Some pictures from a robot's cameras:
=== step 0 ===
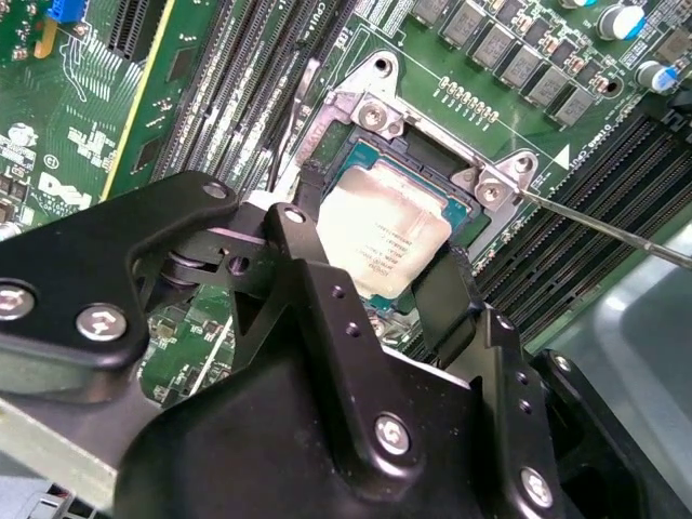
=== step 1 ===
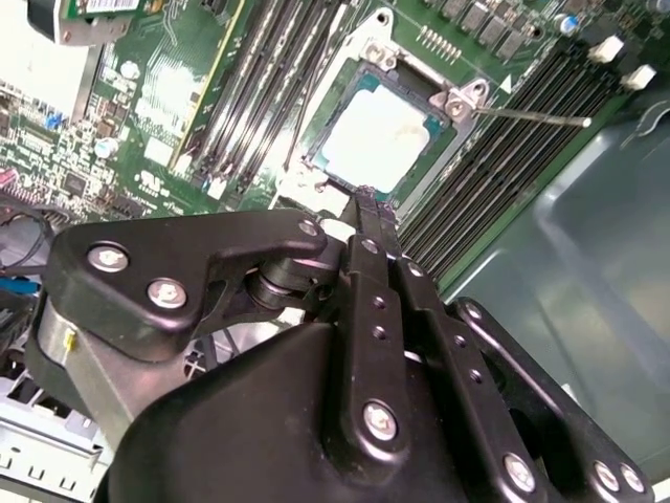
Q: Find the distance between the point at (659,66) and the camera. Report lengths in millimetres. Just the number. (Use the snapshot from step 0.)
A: 120
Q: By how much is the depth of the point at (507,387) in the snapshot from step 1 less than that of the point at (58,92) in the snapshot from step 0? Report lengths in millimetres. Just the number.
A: 34
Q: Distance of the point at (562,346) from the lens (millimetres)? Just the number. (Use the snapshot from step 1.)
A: 164
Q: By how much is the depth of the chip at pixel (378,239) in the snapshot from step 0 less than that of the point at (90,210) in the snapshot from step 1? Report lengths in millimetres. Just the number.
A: 97
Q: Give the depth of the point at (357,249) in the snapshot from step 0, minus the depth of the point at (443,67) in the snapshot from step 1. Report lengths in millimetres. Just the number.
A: -42
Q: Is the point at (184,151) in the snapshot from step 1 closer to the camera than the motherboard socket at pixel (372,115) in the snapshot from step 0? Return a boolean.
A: False
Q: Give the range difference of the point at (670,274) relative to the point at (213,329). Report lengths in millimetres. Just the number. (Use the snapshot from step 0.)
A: -37
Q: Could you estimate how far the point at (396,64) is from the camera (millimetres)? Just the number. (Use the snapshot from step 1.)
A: 193
